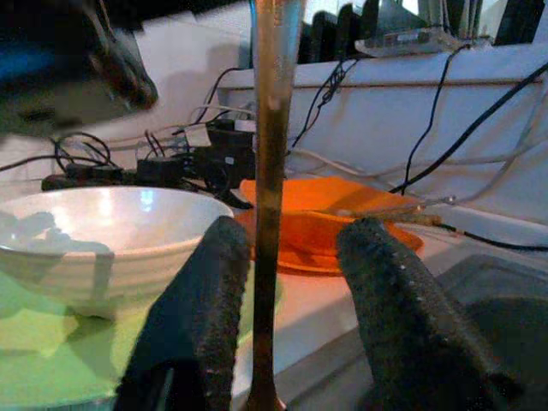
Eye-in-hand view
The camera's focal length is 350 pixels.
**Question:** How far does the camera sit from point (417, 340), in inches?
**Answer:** about 2.4 in

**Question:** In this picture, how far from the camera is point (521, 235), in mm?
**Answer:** about 412 mm

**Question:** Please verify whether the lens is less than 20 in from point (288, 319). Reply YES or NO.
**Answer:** YES

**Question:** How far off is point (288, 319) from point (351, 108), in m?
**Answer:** about 0.411 m

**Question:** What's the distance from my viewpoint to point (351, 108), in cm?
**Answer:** about 56.5 cm

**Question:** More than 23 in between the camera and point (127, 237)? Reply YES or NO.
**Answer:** NO

